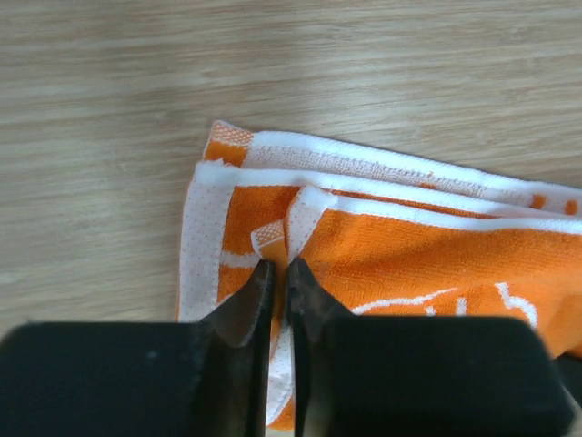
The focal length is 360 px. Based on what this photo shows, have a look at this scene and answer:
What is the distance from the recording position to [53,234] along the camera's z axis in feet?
0.453

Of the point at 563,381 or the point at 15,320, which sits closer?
the point at 15,320

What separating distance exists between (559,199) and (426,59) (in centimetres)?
10.2

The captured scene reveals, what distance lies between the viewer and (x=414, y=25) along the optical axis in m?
0.128

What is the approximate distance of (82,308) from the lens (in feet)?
0.509

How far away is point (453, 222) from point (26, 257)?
17.8 cm

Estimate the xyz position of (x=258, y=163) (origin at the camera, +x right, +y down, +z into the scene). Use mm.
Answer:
(-13, -22, 138)

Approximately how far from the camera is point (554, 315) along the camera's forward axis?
192 mm

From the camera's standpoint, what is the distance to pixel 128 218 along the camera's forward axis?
0.141 m

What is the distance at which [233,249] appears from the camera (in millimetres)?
144

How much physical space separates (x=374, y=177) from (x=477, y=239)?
0.055 metres

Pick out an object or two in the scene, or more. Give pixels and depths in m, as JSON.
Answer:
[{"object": "white-edged layers", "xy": [277, 246], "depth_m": 0.142}, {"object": "towel", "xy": [409, 246], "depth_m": 0.156}]

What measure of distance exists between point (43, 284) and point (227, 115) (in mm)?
105

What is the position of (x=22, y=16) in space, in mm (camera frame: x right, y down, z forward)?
(-81, -61, 106)

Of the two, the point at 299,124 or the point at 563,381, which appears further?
the point at 563,381

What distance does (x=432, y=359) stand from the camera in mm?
33

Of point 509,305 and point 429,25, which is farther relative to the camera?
point 509,305

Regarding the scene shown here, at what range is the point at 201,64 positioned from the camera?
121mm
